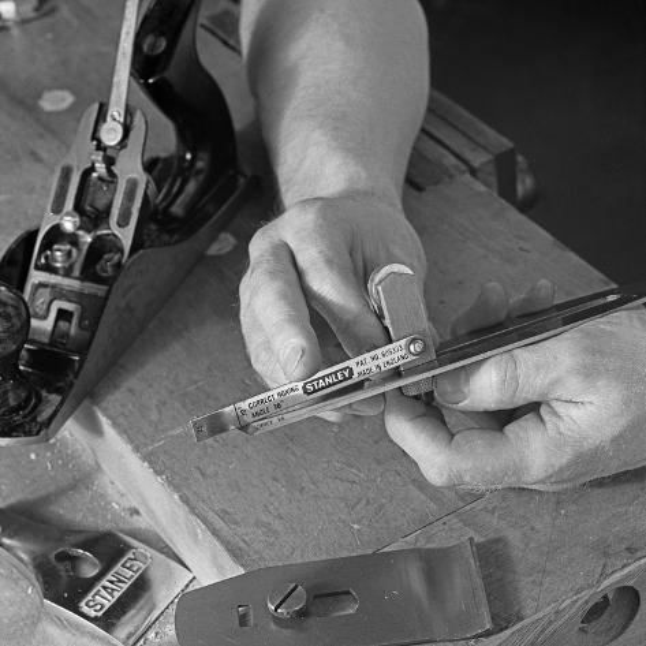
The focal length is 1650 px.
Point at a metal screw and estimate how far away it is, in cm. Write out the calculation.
Location: (287, 601)
Endpoints: (268, 607), (306, 596)
Size in pixels = √((306 − 268)² + (607 − 596)²) = 40 px
Actual size ≈ 1.7 cm
Distance = focal length × actual size ÷ size in pixels = 1650 × 1.7 ÷ 40 = 70.1 cm
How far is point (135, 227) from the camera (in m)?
0.853
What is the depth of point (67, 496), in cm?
82.7
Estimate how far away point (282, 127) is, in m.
0.917
